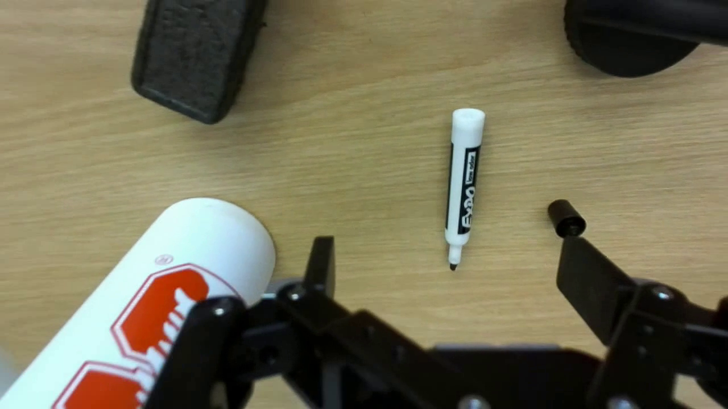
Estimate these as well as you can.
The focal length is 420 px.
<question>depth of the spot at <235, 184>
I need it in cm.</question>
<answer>28cm</answer>
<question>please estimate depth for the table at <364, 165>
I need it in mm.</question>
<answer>269mm</answer>
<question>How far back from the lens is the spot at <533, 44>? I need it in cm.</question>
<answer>23cm</answer>
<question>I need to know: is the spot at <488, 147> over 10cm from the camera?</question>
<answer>Yes</answer>
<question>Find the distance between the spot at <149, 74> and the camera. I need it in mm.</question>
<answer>216mm</answer>
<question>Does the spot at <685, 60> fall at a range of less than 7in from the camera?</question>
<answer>No</answer>
